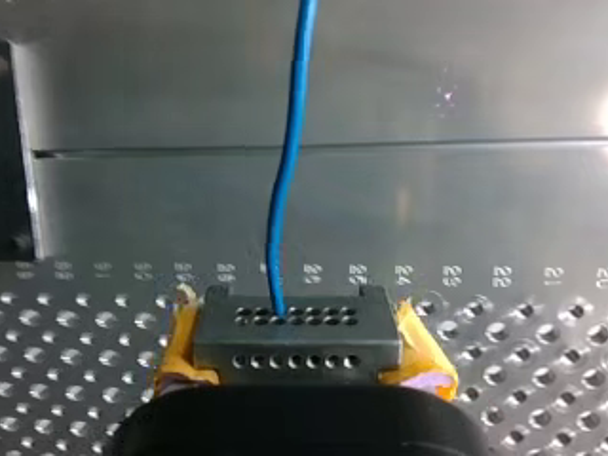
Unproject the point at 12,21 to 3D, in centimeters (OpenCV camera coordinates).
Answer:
(-12.7, -9.0, 24.9)

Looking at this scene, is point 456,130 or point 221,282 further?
point 221,282

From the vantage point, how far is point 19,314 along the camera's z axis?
279 millimetres

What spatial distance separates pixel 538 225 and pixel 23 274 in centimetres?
23.5

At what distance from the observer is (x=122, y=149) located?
0.254 m

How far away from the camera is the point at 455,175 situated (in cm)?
23.7

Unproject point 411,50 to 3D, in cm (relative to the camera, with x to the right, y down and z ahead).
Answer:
(4.2, -7.0, 23.0)

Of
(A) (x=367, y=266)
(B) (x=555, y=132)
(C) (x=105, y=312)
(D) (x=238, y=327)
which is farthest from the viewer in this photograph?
(C) (x=105, y=312)

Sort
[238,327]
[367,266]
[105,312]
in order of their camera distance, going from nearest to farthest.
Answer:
[238,327] < [367,266] < [105,312]

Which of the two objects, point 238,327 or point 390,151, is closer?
point 238,327

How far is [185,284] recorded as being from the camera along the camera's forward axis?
0.865 ft

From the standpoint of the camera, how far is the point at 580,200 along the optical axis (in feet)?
0.764

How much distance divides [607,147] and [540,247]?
4.6 centimetres

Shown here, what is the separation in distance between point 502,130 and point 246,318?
0.157m

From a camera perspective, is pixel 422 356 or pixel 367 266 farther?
pixel 367 266

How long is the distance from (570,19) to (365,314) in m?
0.165

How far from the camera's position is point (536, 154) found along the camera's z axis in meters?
0.232

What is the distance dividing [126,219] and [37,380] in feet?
0.330

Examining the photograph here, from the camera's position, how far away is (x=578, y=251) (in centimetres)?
23.7

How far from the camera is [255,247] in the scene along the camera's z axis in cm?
25.5

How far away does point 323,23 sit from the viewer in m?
0.232

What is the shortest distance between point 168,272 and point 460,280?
0.131 metres

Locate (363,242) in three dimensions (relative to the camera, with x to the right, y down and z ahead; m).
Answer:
(0.026, 0.006, 0.248)
